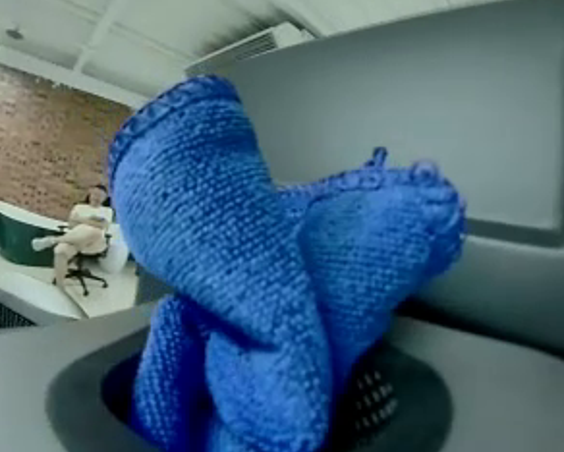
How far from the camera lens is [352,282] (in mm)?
69

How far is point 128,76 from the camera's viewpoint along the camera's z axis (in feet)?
9.93

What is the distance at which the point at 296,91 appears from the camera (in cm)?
16.2

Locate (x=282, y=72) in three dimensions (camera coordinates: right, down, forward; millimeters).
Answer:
(2, -101, 174)

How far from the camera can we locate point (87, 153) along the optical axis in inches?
128.36

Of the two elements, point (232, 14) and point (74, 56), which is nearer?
point (232, 14)

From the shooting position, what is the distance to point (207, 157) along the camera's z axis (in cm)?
5.9

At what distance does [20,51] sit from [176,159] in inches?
175.47

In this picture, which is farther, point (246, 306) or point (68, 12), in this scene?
point (68, 12)

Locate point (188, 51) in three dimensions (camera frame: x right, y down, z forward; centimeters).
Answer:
(-92.7, -168.7, 241.1)

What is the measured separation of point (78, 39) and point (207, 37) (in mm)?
1444

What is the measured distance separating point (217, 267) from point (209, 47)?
112.61 inches

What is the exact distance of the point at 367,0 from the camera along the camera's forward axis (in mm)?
1385

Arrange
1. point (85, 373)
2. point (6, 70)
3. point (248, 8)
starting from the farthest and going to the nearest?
point (6, 70) → point (248, 8) → point (85, 373)

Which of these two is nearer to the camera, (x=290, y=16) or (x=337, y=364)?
(x=337, y=364)

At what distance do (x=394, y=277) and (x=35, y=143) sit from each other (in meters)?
4.17

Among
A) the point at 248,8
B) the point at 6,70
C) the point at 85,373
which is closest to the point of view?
the point at 85,373

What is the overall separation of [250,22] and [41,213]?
3.39m

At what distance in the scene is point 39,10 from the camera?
1589 mm

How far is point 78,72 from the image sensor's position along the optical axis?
2.83 metres

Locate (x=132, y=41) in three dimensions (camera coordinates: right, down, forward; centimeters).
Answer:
(-144.2, -169.5, 217.3)

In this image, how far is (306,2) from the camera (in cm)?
150.3

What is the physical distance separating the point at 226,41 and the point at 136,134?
2668mm
